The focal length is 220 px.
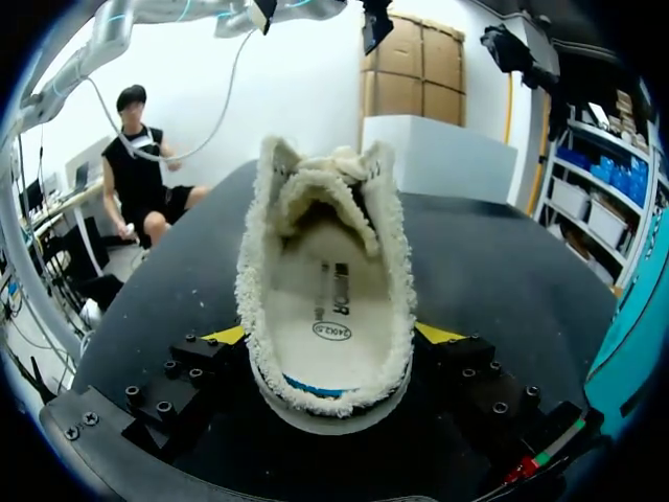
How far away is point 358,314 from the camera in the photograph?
0.102 meters

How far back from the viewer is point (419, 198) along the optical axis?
0.359 meters

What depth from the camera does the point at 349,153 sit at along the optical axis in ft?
0.600

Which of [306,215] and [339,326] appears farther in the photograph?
[306,215]

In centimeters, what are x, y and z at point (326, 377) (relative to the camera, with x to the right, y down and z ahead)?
(-0.3, 4.5, 6.9)

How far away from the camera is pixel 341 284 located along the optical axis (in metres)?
0.121

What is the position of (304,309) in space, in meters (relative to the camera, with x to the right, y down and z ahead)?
(-0.014, 0.029, 0.103)

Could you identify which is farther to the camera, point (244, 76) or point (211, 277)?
point (244, 76)

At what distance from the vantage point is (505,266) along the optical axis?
0.628ft

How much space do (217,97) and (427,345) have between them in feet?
5.701

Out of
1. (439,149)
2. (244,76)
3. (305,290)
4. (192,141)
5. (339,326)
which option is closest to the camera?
(339,326)

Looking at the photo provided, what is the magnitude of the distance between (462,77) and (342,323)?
192.7cm

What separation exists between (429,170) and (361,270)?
31.7 cm

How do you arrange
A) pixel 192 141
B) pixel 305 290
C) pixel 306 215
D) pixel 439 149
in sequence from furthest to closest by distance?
pixel 192 141 → pixel 439 149 → pixel 306 215 → pixel 305 290

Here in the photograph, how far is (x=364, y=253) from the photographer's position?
135 millimetres

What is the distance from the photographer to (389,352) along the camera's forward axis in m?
0.072

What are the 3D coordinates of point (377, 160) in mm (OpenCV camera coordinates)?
(26, -52, 123)

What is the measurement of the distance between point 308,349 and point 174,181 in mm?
1927

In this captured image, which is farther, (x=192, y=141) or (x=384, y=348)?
(x=192, y=141)

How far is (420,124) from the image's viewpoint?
31.1 cm

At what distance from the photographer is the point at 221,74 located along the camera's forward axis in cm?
103.1

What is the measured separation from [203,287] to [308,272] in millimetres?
95

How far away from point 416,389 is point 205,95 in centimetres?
180.8
